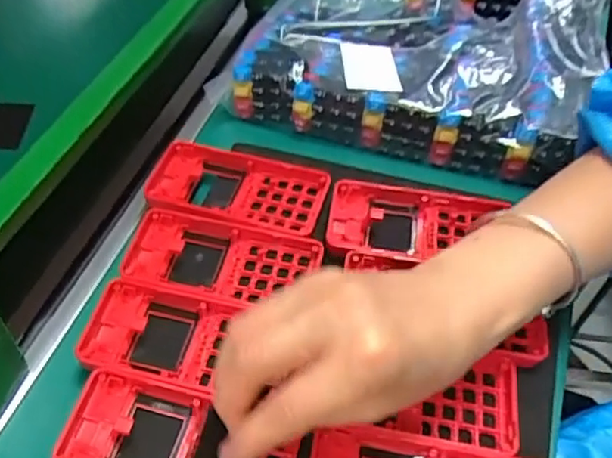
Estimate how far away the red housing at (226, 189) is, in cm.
42.9
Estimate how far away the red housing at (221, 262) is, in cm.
39.5
